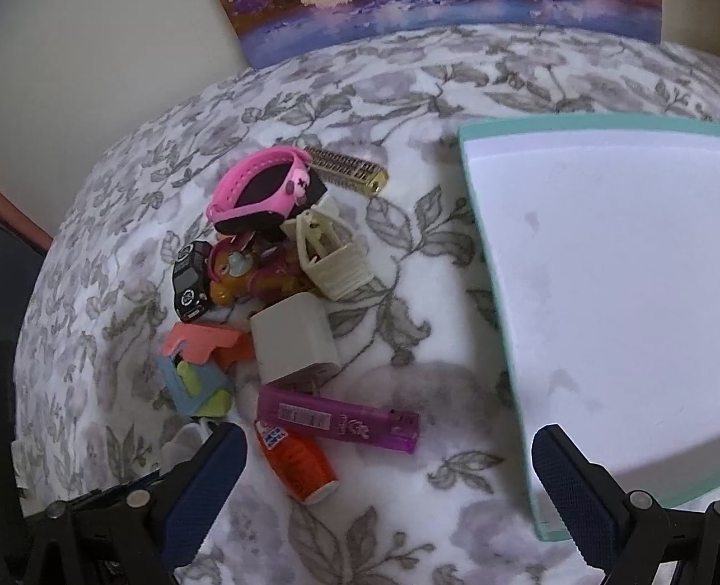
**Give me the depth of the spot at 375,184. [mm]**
~225 mm

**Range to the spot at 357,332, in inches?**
~7.4 in

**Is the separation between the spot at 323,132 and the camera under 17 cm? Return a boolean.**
false

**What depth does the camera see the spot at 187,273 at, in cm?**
~21.5 cm

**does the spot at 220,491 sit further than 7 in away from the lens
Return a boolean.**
false

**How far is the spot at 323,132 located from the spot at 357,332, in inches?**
~7.4 in

